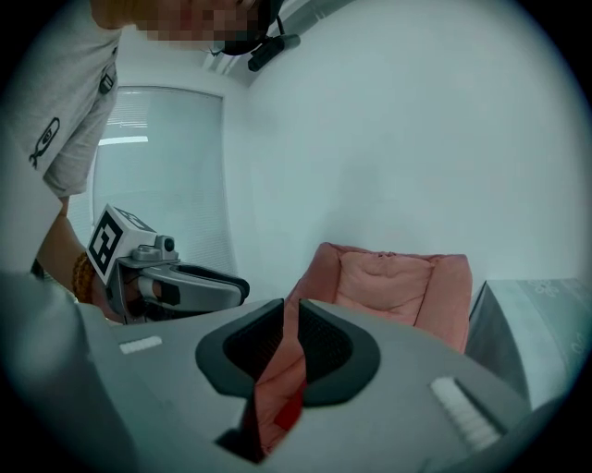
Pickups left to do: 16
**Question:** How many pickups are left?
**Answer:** There are 16 pickups left to do.

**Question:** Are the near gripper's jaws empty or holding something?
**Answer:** They are holding a piece of reddish fabric.

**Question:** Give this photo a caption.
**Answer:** A gripper pinches reddish fabric while a person holds another gripper in a pale room.

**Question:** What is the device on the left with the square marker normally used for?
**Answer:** Gripping objects

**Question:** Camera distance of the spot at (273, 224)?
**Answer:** 108.4 cm, roughly.

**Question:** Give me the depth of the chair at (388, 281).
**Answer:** I'd estimate 43.4 cm.

